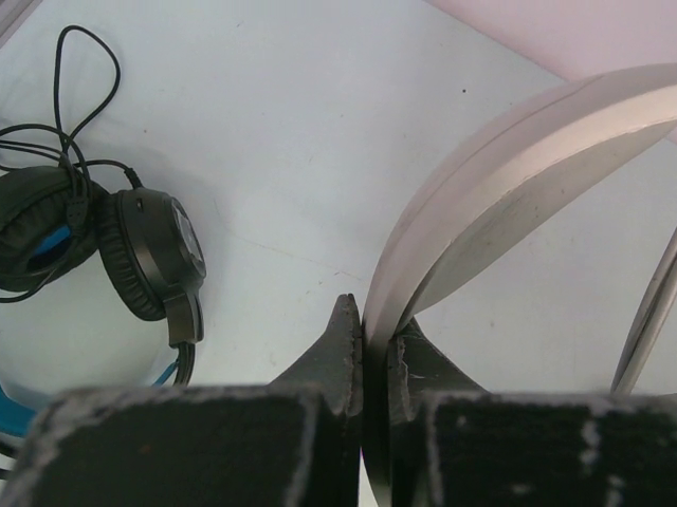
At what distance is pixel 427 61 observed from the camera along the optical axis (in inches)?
22.22

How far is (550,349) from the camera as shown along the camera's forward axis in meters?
0.49

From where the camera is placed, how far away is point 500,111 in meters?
0.57

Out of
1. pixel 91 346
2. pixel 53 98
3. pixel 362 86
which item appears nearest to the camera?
pixel 91 346

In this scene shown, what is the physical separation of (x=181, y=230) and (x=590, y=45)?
21.73 inches

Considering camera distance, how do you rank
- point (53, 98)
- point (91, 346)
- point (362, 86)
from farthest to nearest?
point (362, 86)
point (53, 98)
point (91, 346)

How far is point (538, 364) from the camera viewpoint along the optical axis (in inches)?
18.92

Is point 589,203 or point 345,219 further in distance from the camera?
point 589,203

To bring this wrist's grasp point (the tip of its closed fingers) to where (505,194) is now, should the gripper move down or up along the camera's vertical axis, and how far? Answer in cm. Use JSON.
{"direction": "up", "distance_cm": 3.0}

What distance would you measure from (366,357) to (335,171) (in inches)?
15.82

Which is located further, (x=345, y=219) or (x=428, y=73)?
(x=428, y=73)

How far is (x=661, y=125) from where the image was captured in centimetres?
8.7

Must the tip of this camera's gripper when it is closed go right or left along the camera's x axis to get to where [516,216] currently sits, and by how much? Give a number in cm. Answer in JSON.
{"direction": "right", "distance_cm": 3.4}

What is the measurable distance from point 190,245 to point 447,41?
1.401 feet

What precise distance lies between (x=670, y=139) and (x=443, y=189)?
727 millimetres

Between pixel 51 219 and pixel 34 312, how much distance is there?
0.11 m

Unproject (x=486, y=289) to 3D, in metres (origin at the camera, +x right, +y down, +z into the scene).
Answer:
(0.165, 0.041, 0.493)

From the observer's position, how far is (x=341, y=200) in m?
0.48

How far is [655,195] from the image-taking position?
0.59 meters

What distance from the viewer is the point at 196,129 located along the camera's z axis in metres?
0.47

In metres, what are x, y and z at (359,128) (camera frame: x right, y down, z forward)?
(0.025, -0.142, 0.514)

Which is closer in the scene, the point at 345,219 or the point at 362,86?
the point at 345,219

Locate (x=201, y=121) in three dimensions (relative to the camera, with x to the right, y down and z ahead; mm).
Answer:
(-137, -133, 475)

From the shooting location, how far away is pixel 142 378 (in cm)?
39.8

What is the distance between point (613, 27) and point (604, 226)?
0.25 metres

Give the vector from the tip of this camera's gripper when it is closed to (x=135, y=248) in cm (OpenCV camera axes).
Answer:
(-15.4, -2.1, 18.5)

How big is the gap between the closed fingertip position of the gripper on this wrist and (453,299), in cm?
35.1
